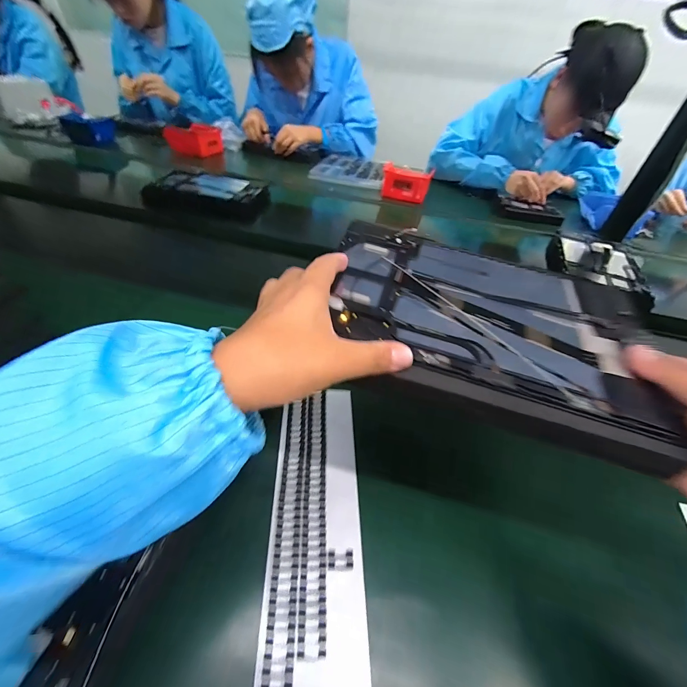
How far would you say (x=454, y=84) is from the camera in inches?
58.32

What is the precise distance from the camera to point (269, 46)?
0.889 metres

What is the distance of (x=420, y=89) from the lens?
1.556 m

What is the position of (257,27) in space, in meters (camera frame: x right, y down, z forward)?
(-0.231, -0.843, 0.859)

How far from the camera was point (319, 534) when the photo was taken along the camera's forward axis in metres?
0.265

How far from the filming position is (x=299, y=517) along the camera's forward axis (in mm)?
273

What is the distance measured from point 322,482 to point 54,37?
1971 mm

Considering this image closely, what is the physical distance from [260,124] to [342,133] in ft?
0.870

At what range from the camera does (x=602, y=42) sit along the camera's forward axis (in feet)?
2.359

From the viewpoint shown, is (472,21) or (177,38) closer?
(177,38)

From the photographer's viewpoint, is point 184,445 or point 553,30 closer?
point 184,445

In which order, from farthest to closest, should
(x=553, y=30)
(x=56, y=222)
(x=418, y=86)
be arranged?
(x=418, y=86), (x=56, y=222), (x=553, y=30)

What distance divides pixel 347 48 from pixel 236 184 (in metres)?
0.677

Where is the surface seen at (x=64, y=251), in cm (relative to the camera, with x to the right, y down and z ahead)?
(-125.7, -41.5, 145.0)

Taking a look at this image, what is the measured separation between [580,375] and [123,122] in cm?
148.1

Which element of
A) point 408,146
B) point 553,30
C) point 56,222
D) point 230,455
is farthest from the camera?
point 408,146

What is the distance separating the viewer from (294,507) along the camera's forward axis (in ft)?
0.911

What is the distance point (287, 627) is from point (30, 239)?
174.3cm

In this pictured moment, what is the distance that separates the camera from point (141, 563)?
0.204 metres

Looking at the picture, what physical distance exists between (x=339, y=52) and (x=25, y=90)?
1009 mm

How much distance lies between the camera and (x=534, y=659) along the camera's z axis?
0.233m

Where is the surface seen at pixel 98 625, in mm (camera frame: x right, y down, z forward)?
(-139, 160, 183)

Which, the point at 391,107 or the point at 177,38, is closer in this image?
the point at 177,38
